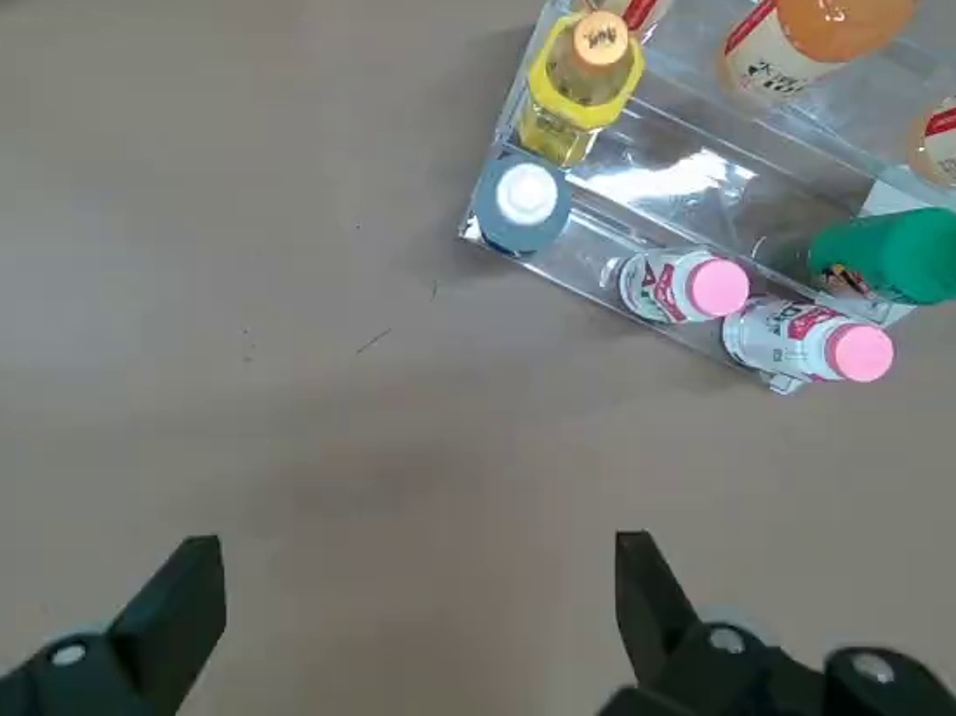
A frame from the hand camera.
Input: Looking at the image, how far left or right of the fingertips is the small yellow bottle at <586, 72>?
a. left by 7.4 cm
b. right by 7.4 cm
Output: b.
Input: Which way should the end effector shift to line up with the green bottle at <922, 256>, left or right?
a. left
b. right
Output: b.
Input: How far up or down in the gripper frame must the TCP shift to be aligned with the small yellow bottle at <586, 72>?
a. down by 15.2 cm
b. up by 15.2 cm
Output: b.
Input: how about the green bottle at <922, 256>, up or down from the gripper axis in the gripper cam?
a. down
b. up
Output: b.
